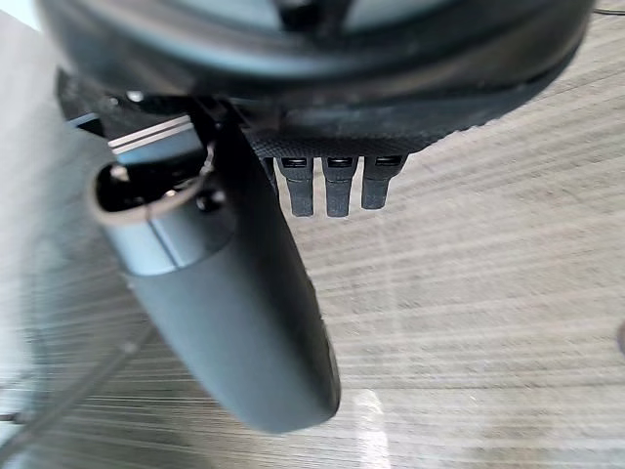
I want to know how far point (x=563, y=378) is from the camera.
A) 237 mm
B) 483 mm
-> B
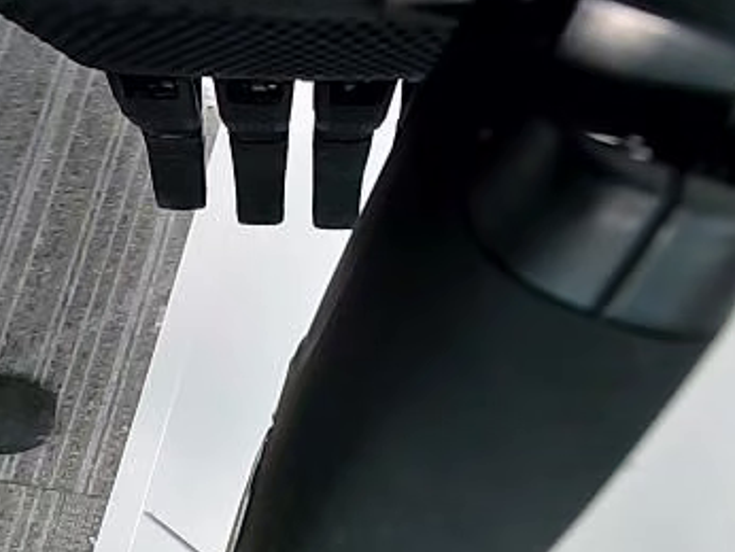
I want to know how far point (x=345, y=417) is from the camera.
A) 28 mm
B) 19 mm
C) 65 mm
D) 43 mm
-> C
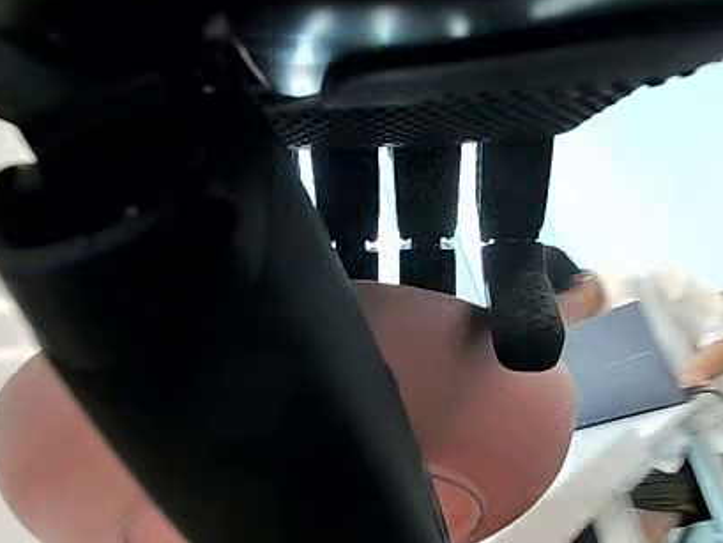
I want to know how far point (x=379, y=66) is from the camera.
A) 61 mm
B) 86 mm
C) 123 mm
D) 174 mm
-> A
